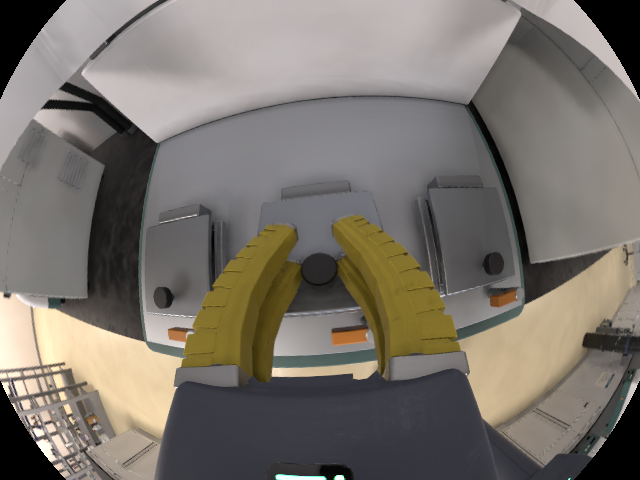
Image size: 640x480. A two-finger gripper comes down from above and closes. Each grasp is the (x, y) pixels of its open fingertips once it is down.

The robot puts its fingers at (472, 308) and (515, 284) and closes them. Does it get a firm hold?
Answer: Yes

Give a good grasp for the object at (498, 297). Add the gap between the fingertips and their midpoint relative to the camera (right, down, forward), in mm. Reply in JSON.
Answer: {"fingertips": [[495, 281], [497, 310]], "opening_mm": 37, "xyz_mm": [224, 71, 194]}

